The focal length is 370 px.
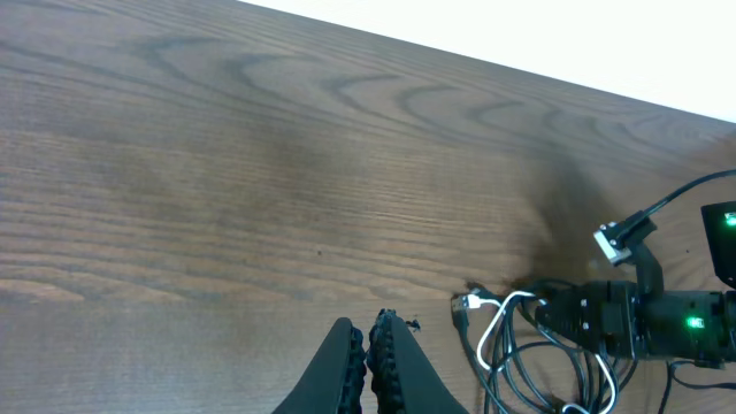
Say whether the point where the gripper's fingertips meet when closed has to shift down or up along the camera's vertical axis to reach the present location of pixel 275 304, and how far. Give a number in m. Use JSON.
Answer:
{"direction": "down", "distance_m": 0.053}

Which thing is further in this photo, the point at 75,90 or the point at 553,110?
the point at 553,110

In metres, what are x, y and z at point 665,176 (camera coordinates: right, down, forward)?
(0.493, -0.053, 0.619)

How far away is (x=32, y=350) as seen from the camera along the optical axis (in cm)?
27.0

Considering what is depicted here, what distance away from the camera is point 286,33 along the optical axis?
451 mm

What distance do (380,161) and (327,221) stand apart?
0.099m

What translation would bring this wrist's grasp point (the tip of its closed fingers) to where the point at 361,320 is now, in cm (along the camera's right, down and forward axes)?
(-0.8, 7.5, 26.6)

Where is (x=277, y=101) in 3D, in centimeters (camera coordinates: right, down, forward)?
(-10.3, -11.8, 41.3)

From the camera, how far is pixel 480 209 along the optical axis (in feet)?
1.501

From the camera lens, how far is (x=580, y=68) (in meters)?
0.601

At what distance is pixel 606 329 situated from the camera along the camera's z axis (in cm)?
32.6

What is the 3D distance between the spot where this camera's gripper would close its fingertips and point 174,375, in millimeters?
271

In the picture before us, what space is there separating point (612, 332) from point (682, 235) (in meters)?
0.383

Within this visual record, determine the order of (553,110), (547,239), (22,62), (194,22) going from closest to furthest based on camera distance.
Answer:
(22,62) → (194,22) → (547,239) → (553,110)

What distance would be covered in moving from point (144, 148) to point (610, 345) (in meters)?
0.460

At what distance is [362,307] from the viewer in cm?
36.5

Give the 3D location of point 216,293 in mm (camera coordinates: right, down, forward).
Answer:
(-134, 75, 324)

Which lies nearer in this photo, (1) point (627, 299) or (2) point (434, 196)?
(1) point (627, 299)

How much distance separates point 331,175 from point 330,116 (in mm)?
75

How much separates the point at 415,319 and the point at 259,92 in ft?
0.966

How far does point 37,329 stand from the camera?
0.900 feet

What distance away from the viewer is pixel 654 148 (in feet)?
2.092

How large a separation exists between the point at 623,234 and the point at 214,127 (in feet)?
1.368

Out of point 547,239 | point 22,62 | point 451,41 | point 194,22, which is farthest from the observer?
point 451,41

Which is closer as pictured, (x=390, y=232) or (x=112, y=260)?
(x=112, y=260)

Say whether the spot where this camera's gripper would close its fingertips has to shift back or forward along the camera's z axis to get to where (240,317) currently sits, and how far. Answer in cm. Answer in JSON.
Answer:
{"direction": "forward", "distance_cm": 23.0}

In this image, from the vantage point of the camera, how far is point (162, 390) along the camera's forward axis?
28.8cm
